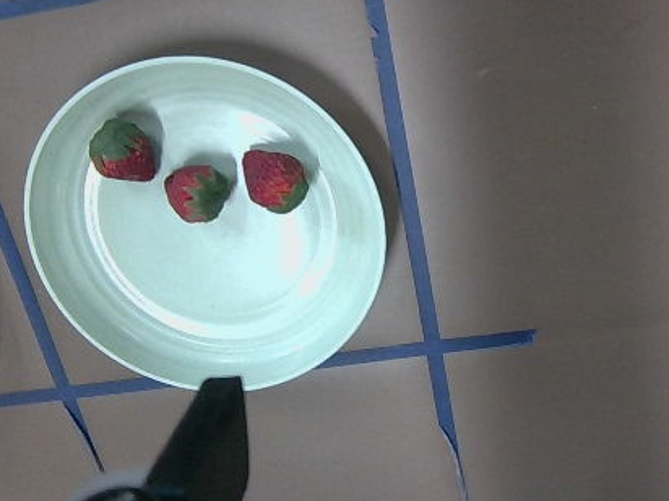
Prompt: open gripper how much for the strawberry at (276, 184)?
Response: 0.031 meters.

